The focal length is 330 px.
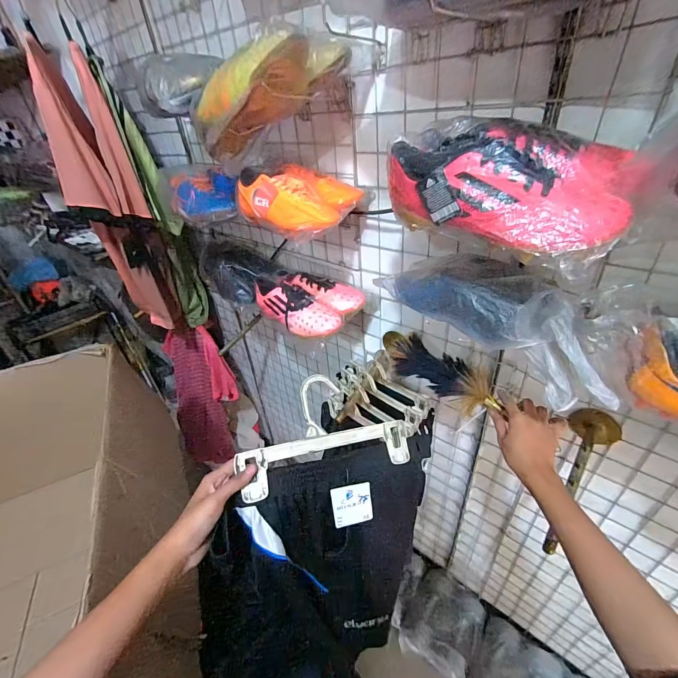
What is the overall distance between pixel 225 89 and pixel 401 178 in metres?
0.318

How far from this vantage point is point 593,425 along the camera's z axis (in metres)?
0.594

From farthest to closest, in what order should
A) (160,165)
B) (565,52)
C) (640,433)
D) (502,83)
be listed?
(160,165)
(640,433)
(502,83)
(565,52)

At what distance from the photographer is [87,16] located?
3.081 ft

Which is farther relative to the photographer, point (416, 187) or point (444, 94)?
point (444, 94)

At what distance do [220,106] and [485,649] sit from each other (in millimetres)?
1567

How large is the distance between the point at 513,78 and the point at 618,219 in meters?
0.263

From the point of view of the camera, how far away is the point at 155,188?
893 mm

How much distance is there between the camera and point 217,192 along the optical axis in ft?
2.533

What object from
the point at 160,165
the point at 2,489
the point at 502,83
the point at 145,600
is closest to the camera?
the point at 145,600

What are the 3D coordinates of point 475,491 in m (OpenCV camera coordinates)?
(0.367, 0.410, 0.898)

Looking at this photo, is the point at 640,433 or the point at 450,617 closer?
the point at 640,433

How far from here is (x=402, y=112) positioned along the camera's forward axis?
551 millimetres

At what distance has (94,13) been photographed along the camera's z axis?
0.932 meters

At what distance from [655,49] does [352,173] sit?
1.440ft

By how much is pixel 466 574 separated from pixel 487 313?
3.579 feet

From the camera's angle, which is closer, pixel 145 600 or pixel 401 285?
pixel 145 600

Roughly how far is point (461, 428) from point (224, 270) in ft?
2.397

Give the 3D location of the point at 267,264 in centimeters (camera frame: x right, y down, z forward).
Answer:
(-20.0, -20.8, 93.7)

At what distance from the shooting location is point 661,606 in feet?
1.018

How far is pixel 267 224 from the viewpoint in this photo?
64.0 cm

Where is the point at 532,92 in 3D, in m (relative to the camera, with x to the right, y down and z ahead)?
(0.249, -0.317, 0.432)

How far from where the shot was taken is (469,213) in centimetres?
36.0
